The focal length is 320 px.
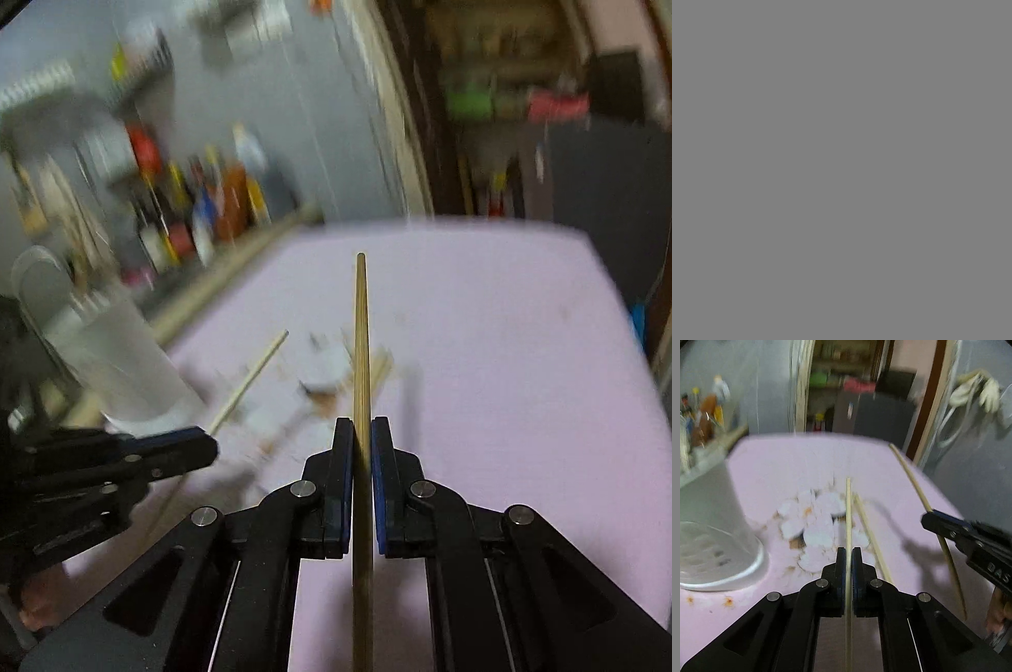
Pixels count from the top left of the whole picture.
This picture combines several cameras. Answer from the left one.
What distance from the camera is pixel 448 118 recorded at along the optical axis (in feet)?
4.18

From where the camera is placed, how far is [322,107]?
1.833ft

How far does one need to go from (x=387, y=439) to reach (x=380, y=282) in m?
0.24

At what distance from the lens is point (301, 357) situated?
0.868ft

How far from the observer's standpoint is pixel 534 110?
39.53 inches

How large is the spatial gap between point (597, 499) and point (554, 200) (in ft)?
3.19

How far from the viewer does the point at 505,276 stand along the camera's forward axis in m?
0.27

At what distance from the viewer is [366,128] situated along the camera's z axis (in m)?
0.56

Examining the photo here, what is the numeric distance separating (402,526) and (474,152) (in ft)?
6.39

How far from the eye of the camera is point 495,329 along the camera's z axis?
0.22 m

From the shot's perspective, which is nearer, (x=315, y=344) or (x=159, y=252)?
(x=315, y=344)

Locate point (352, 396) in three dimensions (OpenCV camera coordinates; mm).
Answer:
(11, 41, 216)

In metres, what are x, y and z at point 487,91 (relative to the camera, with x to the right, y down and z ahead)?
(0.754, -1.279, 1.143)

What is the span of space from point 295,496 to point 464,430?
123mm

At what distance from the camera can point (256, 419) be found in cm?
22.3

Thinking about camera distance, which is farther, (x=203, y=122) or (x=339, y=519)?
(x=203, y=122)

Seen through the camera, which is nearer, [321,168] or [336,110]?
[336,110]
